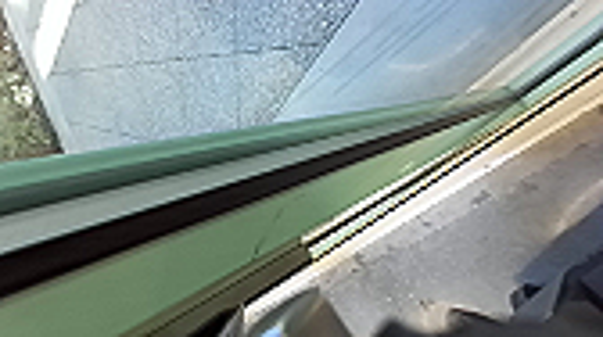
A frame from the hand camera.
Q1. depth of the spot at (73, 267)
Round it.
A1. Its depth is about 13 cm.

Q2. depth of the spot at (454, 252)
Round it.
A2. Its depth is about 107 cm.

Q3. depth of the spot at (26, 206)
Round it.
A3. Its depth is about 14 cm.

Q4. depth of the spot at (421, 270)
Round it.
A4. Its depth is about 116 cm.

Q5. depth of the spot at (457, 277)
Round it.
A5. Its depth is about 107 cm.

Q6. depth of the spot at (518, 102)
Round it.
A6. Its depth is about 67 cm.

